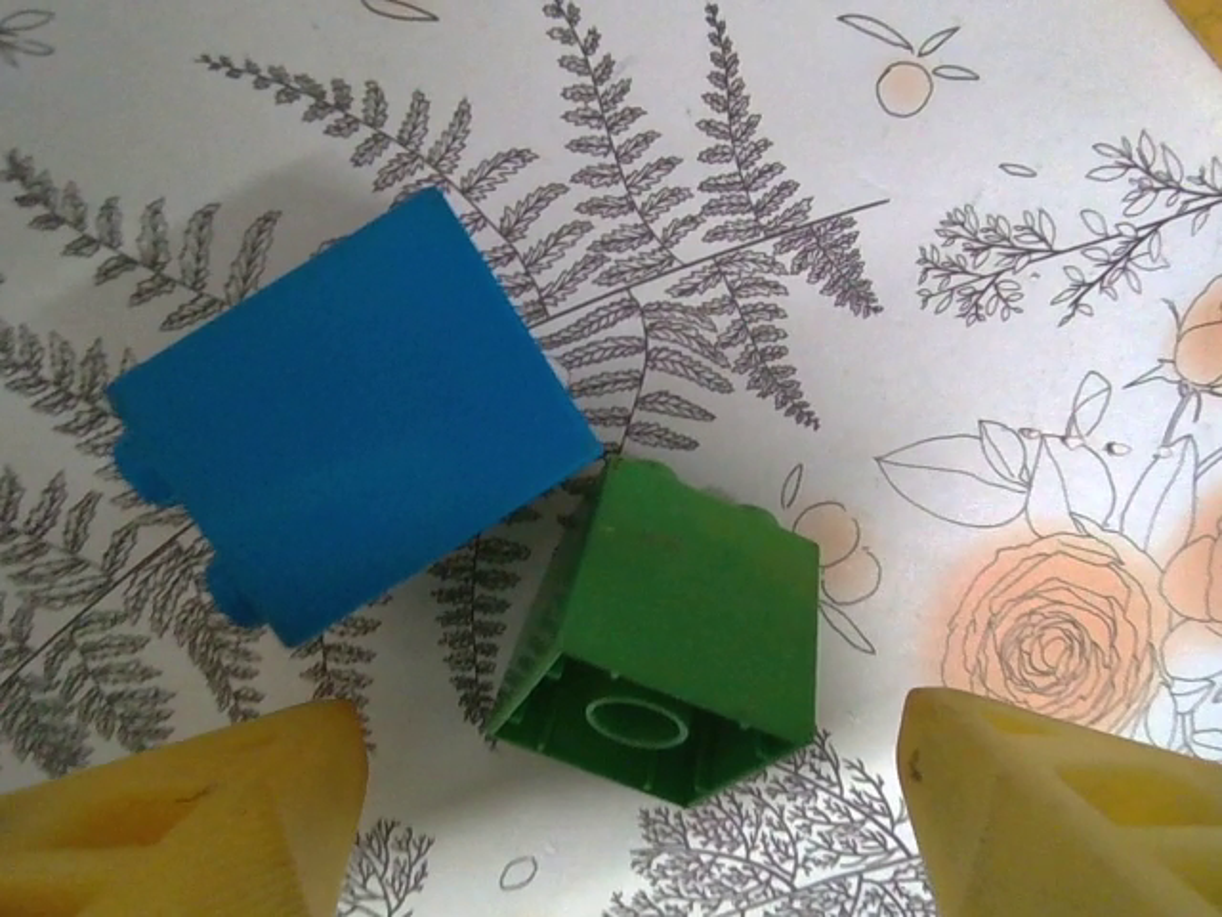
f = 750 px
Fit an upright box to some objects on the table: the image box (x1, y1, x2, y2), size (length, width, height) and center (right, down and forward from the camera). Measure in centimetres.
1. green toy block: [487, 457, 819, 806]; [4.2, 3.2, 3.2]; [0.6, 2.4, 9.6] cm

